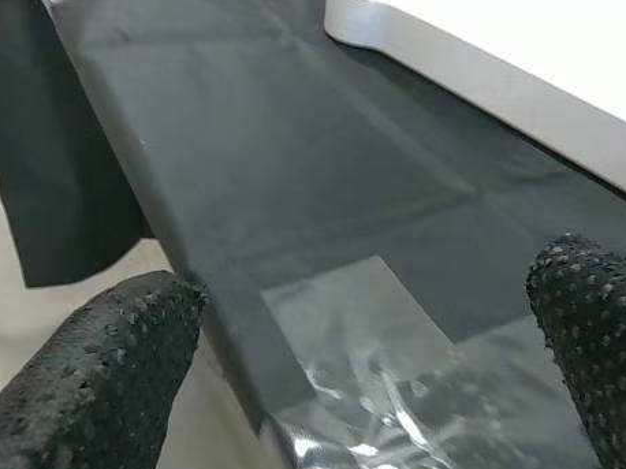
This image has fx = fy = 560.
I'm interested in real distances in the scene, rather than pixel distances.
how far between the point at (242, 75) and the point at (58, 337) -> roughly 266 millimetres
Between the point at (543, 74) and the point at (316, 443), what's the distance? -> About 266 millimetres.
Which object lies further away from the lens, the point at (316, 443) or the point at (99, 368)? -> I think the point at (316, 443).
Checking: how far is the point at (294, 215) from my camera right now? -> Somewhere near 231 millimetres.
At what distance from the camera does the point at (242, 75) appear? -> About 319 millimetres from the camera.
